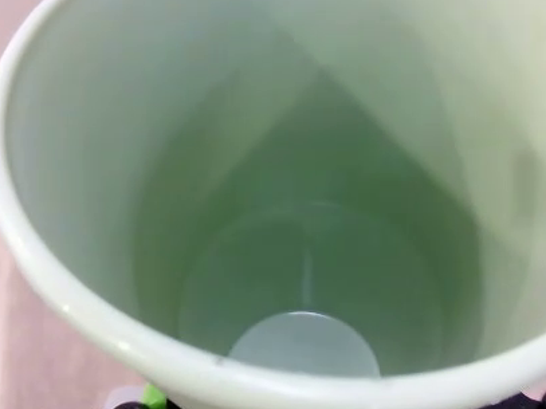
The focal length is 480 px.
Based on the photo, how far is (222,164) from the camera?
0.488 ft

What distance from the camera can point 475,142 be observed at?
11.9 centimetres

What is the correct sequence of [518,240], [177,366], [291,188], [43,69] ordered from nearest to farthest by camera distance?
[177,366] → [43,69] → [518,240] → [291,188]

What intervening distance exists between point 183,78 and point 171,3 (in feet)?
0.068

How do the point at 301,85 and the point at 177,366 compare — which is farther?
the point at 301,85

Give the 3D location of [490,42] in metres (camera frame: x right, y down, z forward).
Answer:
(0.053, -0.039, 0.105)

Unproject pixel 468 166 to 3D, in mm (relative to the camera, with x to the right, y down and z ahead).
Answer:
(53, -10, 124)

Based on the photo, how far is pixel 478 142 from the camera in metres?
0.119

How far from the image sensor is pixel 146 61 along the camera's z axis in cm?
11.1

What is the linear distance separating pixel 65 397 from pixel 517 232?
18.2 cm

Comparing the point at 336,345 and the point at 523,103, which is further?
the point at 336,345

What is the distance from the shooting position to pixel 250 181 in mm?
158

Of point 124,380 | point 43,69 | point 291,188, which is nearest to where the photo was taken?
point 43,69

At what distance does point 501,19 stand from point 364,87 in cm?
4.4

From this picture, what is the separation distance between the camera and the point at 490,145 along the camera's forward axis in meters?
0.116

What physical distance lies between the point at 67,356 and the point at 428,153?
169mm

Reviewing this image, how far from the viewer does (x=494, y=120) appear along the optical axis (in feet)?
0.368

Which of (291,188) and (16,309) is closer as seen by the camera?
(291,188)

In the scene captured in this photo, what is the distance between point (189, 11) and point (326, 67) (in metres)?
0.041

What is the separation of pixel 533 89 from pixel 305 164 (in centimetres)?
7.7

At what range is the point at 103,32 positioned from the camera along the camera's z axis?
0.098 meters

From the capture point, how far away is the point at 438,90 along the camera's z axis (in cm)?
12.2

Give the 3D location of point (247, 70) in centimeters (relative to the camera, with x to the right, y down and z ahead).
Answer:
(-0.7, -3.7, 13.0)
